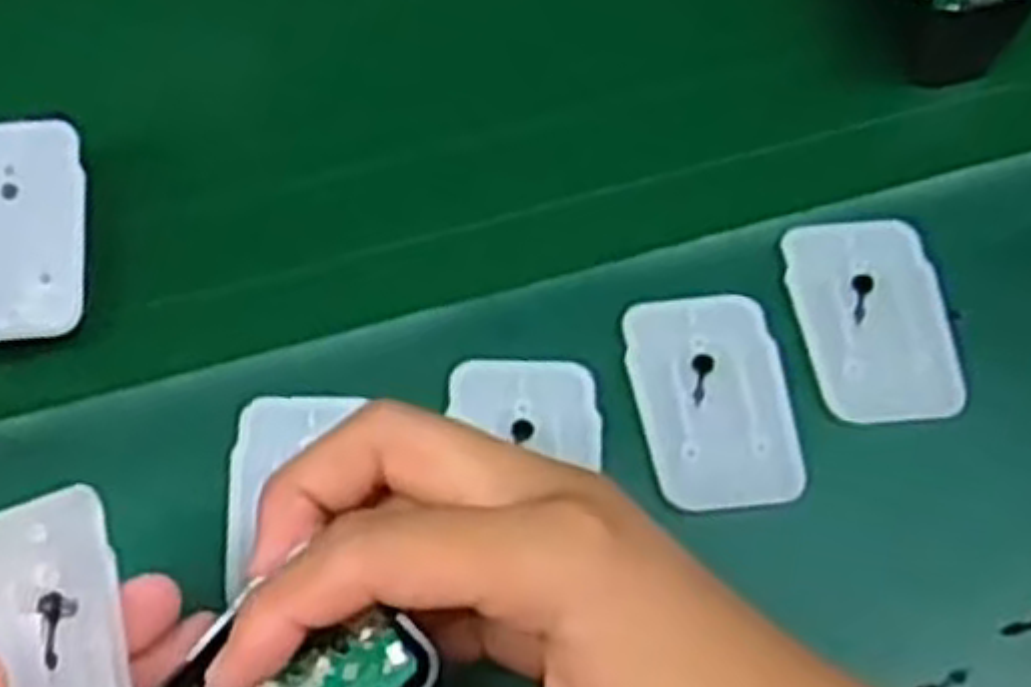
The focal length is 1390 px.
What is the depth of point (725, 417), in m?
0.41
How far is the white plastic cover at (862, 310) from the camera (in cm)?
42.9
